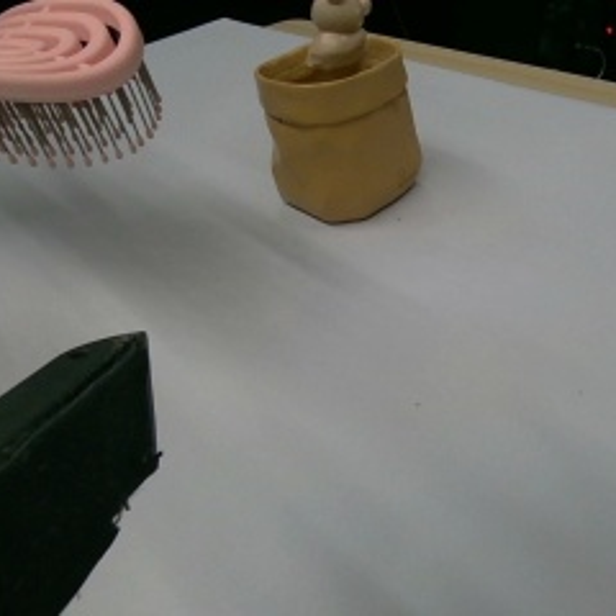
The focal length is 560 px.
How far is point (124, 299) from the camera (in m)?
0.27
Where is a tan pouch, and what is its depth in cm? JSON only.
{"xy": [340, 121], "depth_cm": 26.7}
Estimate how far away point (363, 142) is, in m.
0.28
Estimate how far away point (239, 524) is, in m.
0.18
